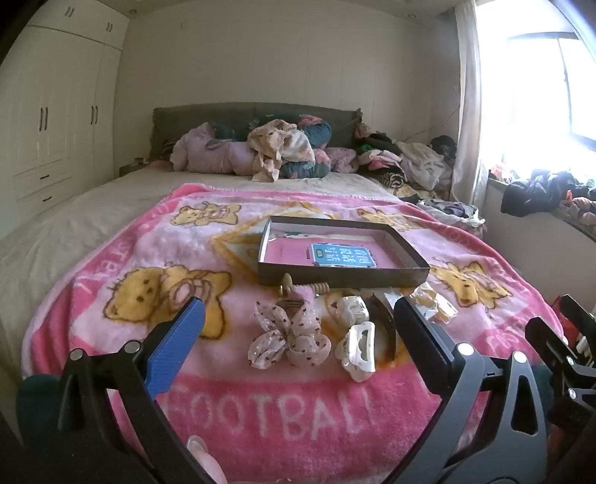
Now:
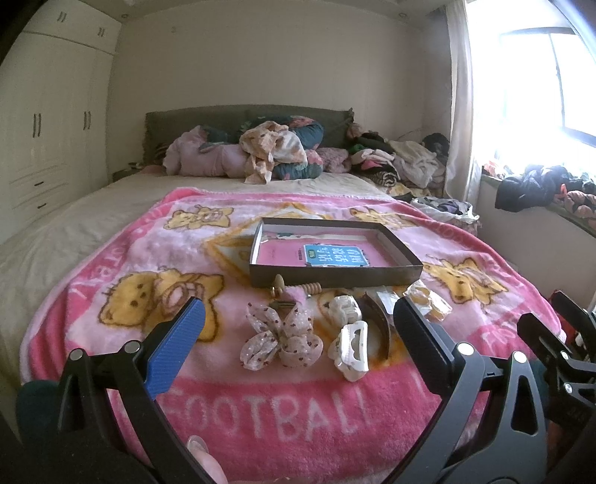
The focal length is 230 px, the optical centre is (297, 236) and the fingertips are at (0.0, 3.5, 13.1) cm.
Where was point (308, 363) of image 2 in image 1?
[316, 363]
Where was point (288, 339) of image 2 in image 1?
[295, 339]
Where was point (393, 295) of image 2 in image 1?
[400, 296]
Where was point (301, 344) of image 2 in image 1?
[309, 344]
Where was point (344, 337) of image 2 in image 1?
[352, 337]
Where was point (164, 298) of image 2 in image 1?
[170, 294]
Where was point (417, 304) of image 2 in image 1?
[422, 306]
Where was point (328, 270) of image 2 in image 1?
[335, 270]
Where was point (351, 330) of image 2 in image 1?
[359, 331]
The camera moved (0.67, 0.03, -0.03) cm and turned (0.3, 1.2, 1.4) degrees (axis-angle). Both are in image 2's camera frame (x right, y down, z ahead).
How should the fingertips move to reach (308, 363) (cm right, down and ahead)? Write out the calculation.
Same point in image 1: (316, 363)
Lens distortion: too large to triangulate
Depth by eye ≈ 20.3 cm
Right of the camera ≈ 1.1 cm
Down from the camera ≈ 12.6 cm
From the fingertips = (right, down, depth) - fingertips = (1.1, 12.6, 20.3) - (0.0, 3.5, 13.1) = (1.1, 9.1, 7.2) cm
Between the fingers? no
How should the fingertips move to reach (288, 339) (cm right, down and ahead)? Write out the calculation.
Same point in image 1: (295, 339)
Lens distortion: small
Corrected for the turn = (295, 339) rotated by (-0.3, -1.2, -1.4) degrees = (293, 341)
Disparity in x = 293 - 288 = 5 px, too small to triangulate
Depth by eye ≈ 23.6 cm
Right of the camera ≈ -1.0 cm
Down from the camera ≈ 11.4 cm
From the fingertips = (right, down, depth) - fingertips = (-1.0, 11.4, 23.6) - (0.0, 3.5, 13.1) = (-1.0, 7.9, 10.5) cm
Between the fingers? no
